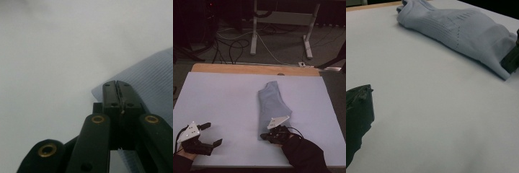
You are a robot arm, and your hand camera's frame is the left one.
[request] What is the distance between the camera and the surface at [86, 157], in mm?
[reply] 51
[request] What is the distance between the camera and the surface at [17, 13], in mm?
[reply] 191
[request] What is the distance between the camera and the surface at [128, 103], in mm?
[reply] 79
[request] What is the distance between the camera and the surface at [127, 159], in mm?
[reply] 80
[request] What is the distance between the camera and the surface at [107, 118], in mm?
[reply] 72
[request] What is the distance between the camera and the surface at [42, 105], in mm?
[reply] 131
